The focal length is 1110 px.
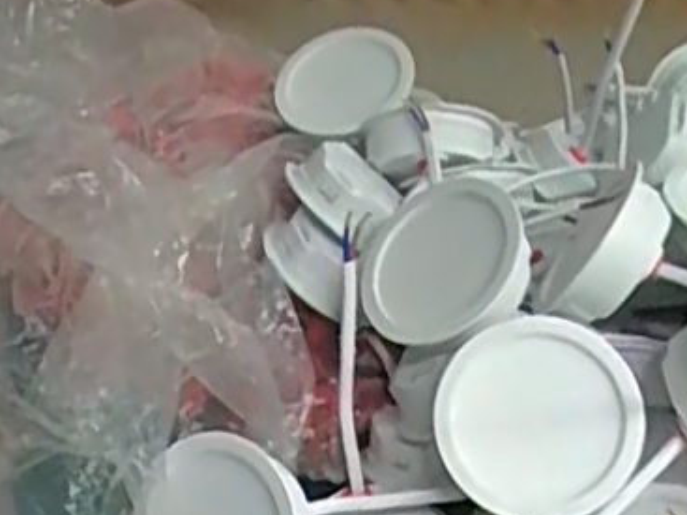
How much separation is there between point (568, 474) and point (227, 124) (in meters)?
0.23

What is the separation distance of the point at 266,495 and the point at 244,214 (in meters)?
0.15

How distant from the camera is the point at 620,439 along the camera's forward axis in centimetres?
38.6

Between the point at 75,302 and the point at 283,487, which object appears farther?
the point at 75,302

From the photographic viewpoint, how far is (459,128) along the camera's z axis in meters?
0.50

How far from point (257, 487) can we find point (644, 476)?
0.448 feet

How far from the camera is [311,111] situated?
553mm

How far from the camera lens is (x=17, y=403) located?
428mm

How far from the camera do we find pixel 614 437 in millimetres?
390

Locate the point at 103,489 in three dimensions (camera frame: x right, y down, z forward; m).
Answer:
(-0.091, 0.088, 0.419)

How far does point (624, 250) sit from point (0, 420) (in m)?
0.25

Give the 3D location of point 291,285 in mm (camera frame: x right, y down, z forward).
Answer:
(-23, 12, 479)

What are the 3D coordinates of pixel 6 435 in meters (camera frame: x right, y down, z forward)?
(-0.130, 0.069, 0.428)

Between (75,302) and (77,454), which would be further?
(75,302)

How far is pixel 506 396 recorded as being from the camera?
40.0 centimetres

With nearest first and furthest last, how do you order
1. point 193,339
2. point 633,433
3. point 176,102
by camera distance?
point 633,433 < point 193,339 < point 176,102

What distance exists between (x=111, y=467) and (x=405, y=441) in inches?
4.62

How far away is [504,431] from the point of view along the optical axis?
1.309 ft

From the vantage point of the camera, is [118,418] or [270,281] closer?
[118,418]

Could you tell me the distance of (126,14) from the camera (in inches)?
17.65

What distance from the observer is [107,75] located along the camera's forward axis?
1.430 ft

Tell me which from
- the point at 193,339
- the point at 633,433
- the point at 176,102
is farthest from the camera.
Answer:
the point at 176,102

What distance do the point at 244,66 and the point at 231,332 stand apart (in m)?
0.19
